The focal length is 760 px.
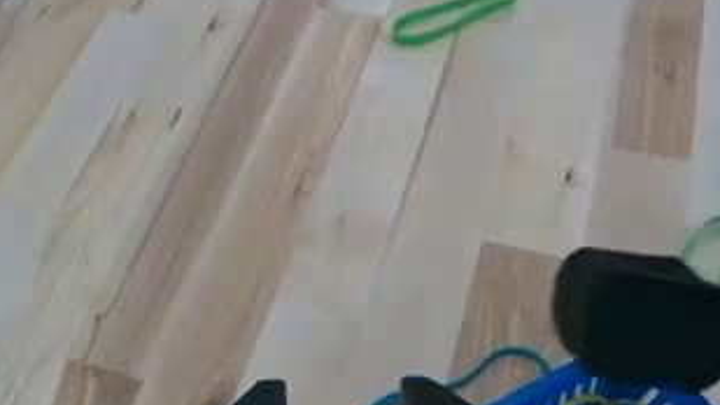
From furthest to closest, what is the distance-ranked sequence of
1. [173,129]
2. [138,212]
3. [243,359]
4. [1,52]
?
[1,52], [173,129], [138,212], [243,359]

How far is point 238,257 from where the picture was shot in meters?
0.37

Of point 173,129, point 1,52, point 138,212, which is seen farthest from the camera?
point 1,52

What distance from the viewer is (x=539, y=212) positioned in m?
0.39

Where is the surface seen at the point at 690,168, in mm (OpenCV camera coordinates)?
(165, -15, 403)

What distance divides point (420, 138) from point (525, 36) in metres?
0.10

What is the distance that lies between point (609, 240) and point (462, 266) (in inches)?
2.83

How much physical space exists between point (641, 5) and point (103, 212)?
1.103ft

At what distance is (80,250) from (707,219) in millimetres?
311

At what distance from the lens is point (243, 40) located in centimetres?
47.0

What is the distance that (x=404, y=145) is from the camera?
41.5 centimetres

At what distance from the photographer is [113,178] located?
405 mm

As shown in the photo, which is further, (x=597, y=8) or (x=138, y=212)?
(x=597, y=8)

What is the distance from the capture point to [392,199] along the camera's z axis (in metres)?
0.39

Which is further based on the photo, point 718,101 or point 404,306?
point 718,101

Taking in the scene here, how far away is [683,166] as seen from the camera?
0.40 metres

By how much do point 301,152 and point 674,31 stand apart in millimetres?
228

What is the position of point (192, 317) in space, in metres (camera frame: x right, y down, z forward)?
(-0.081, 0.055, 0.353)

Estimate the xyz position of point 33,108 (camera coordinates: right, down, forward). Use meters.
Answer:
(-0.195, -0.056, 0.439)

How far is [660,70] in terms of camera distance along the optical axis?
1.461ft

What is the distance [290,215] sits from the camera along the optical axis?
1.273 ft

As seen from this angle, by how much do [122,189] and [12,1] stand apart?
194mm

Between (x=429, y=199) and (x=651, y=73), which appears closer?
(x=429, y=199)
